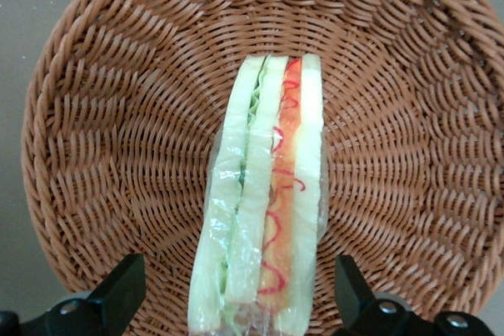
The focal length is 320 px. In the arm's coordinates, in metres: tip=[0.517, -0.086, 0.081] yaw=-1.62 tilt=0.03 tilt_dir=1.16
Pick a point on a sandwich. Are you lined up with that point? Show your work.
Sandwich: at (262, 203)
Spot straight below the gripper: (242, 260)
Error right in the picture ≈ 0.011 m
Error up in the picture ≈ 0.036 m
Picture right, in the arm's axes = (cos(yaw), sin(yaw)) = (cos(-1.62), sin(-1.62)) = (-0.049, -0.999)
Picture up, in the arm's axes = (-sin(yaw), cos(yaw)) = (0.999, -0.049)
Move = error right × picture right + error up × picture up = 0.011 × (-0.049, -0.999) + 0.036 × (0.999, -0.049) = (0.035, -0.013) m
Target = tip + move = (0.517, -0.086) + (0.035, -0.013) = (0.552, -0.099) m
Distance to move = √(0.035² + (-0.013)²) = 0.037 m
Lined up (within 0.02 m)? 0.037 ≥ 0.02, so no
